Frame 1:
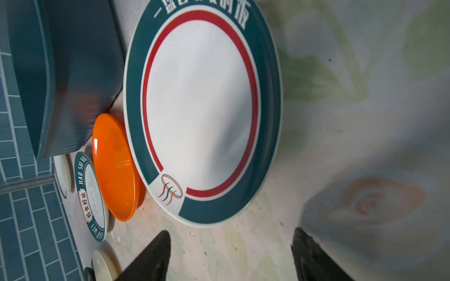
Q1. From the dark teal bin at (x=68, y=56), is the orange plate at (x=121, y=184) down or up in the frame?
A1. Down.

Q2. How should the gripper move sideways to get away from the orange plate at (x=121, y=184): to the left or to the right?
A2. Right.

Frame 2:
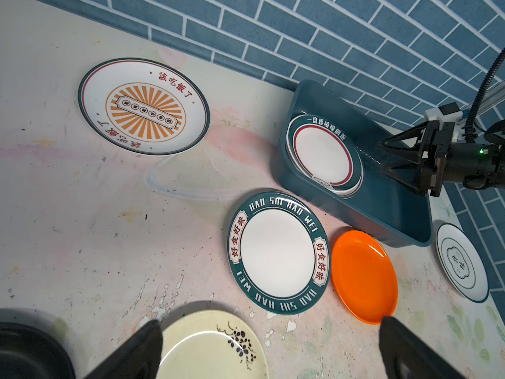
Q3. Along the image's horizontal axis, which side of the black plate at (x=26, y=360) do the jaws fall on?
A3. Right.

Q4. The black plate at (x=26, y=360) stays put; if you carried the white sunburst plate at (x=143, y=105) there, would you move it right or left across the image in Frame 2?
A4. Left.

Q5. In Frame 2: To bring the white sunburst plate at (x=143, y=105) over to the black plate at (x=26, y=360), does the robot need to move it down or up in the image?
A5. Down.

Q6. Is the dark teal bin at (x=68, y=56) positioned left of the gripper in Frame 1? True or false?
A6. True.

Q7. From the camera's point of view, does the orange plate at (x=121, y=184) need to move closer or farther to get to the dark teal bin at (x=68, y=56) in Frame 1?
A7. Closer.

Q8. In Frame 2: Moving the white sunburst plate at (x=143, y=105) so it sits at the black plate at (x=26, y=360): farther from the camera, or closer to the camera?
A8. Closer.

